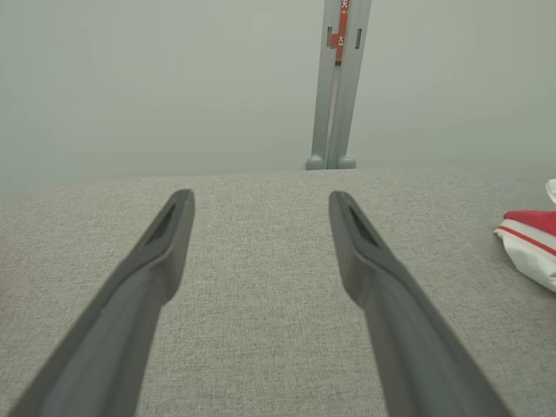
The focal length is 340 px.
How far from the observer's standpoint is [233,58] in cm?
59.9

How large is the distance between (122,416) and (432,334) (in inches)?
2.31

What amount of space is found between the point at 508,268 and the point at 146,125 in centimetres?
61.5

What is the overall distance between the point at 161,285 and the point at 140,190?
0.322 m

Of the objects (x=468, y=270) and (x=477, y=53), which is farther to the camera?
(x=477, y=53)

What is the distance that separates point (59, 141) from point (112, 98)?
5.93 inches

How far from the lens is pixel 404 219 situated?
33.4cm

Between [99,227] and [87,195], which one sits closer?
[99,227]

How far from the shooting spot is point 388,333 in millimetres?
70

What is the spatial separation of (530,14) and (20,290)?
2.862ft

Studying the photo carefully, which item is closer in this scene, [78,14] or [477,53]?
[78,14]

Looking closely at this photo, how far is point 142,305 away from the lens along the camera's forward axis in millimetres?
70

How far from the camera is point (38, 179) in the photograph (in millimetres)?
677

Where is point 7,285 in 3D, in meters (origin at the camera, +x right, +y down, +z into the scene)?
(-0.213, 0.062, 0.248)

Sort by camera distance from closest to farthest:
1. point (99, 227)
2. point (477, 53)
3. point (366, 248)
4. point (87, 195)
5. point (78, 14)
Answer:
1. point (366, 248)
2. point (99, 227)
3. point (87, 195)
4. point (78, 14)
5. point (477, 53)

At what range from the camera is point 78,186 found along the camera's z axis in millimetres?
384

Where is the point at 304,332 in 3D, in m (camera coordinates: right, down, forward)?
(0.017, 0.080, 0.228)

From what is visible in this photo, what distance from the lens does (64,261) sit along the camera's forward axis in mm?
272

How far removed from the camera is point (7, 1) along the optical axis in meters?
0.489

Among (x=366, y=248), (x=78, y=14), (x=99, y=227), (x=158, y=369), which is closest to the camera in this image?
(x=366, y=248)

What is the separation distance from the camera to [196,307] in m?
0.238

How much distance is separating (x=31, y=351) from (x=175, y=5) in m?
0.551

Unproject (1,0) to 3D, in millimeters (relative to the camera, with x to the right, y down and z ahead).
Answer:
(-461, -347, 487)
